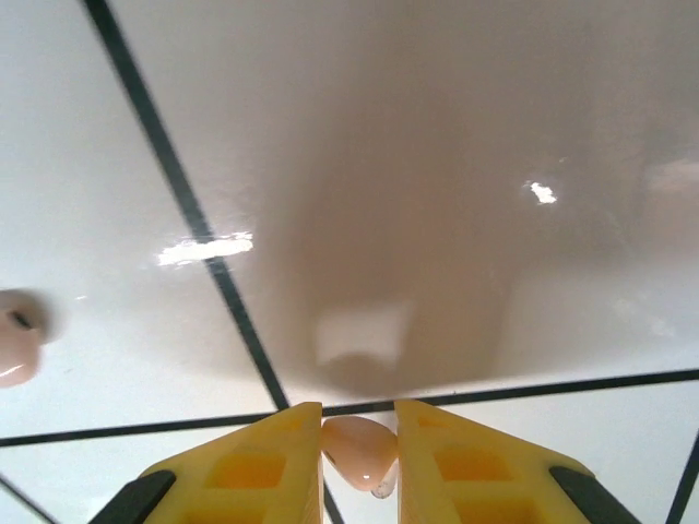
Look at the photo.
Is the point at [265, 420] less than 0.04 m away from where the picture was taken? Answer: Nope.
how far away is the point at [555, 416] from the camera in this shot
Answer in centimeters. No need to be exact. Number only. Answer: 10
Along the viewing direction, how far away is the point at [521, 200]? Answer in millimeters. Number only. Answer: 72
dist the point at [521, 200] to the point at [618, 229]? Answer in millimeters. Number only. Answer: 19
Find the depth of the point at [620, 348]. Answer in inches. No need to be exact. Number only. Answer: 4
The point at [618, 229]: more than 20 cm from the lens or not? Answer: Nope.
